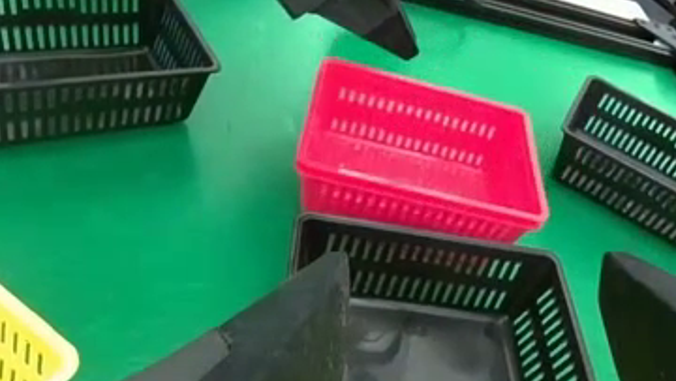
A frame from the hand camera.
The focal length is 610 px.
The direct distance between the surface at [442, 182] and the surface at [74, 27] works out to 27.7 cm.
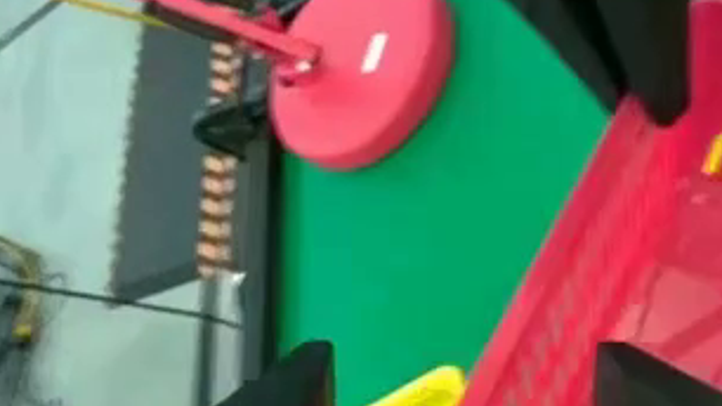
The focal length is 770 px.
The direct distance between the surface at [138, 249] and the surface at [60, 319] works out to 45.3 cm.
